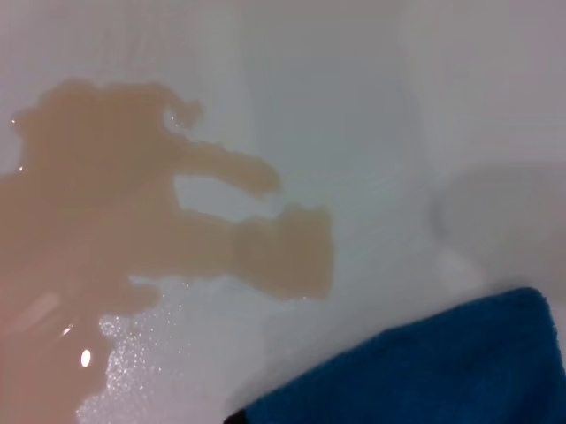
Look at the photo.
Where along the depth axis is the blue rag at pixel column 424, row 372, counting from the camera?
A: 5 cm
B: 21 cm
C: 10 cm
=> B
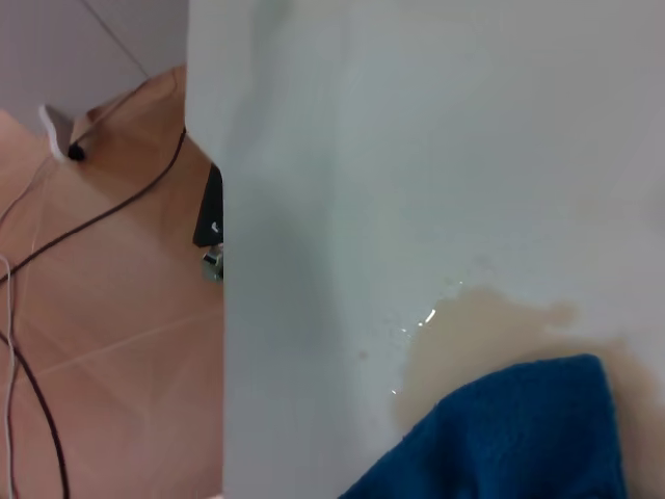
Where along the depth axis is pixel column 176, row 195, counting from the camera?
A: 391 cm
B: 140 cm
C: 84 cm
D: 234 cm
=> B
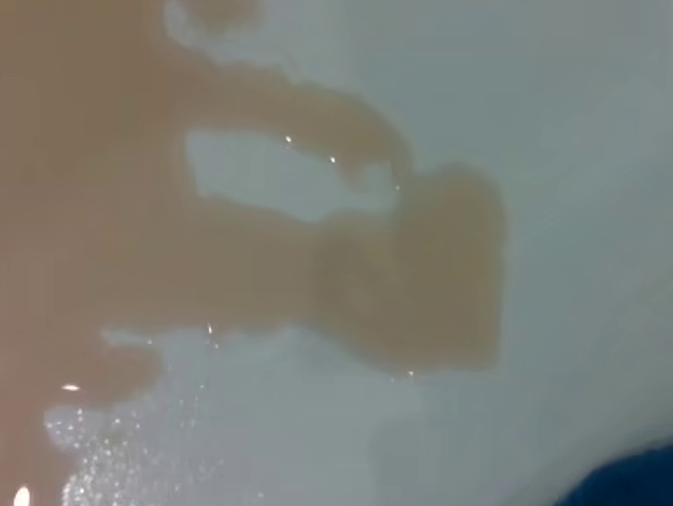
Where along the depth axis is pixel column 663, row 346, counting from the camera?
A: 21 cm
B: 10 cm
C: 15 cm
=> A
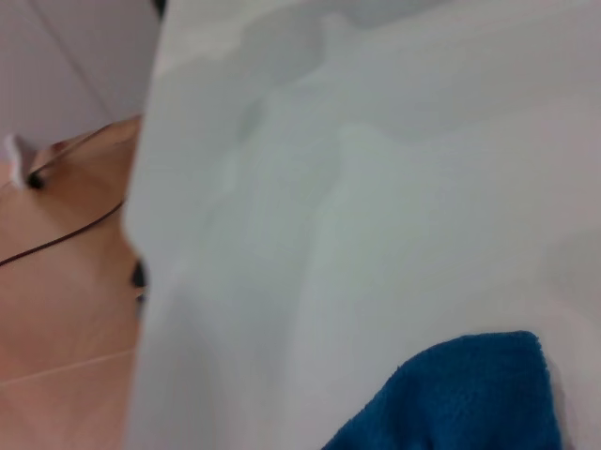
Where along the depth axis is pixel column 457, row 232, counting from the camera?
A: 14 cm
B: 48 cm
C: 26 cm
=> C
